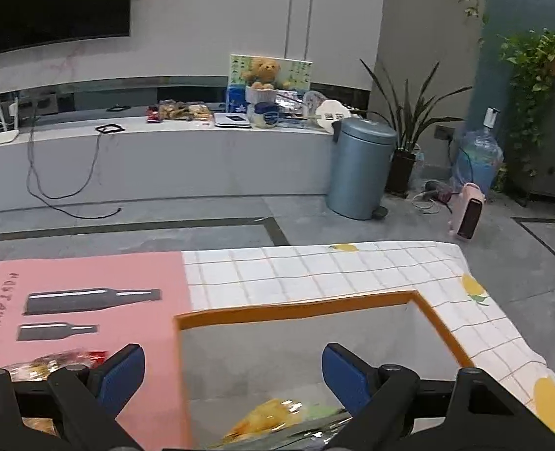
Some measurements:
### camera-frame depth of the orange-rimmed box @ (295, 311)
0.27 meters

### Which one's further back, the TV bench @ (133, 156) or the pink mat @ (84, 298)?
The TV bench

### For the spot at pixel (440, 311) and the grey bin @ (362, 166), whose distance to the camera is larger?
The grey bin @ (362, 166)

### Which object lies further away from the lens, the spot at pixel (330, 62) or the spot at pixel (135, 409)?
The spot at pixel (330, 62)

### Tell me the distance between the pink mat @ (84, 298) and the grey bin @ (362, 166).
1.21 meters

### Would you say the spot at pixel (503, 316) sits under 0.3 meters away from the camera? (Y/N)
N

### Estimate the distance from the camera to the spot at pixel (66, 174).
1.24 meters

